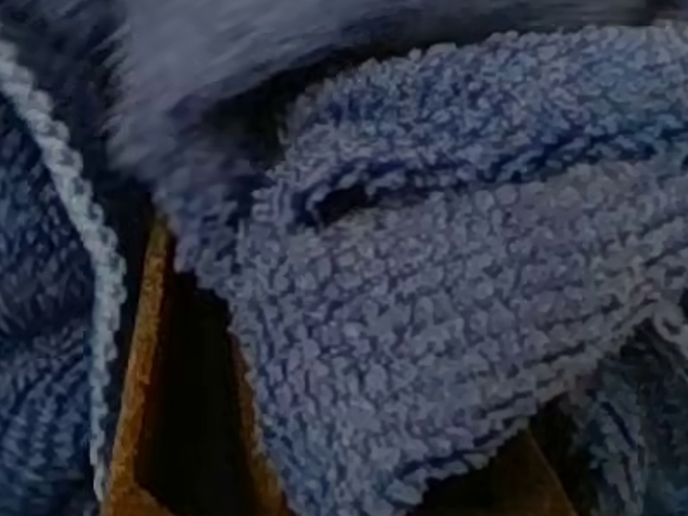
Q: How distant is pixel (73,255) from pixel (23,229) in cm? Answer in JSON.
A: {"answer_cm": 0.6}
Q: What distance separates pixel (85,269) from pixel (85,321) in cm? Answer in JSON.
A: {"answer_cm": 0.6}
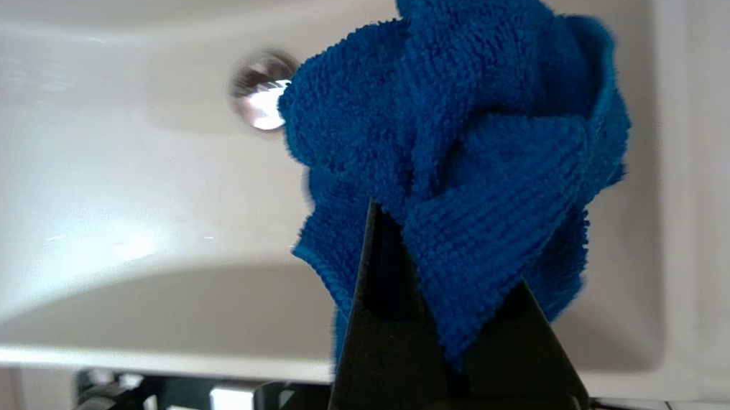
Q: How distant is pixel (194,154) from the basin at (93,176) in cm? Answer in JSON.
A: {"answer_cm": 10.8}
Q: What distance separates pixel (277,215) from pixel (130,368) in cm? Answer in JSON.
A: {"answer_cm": 16.9}
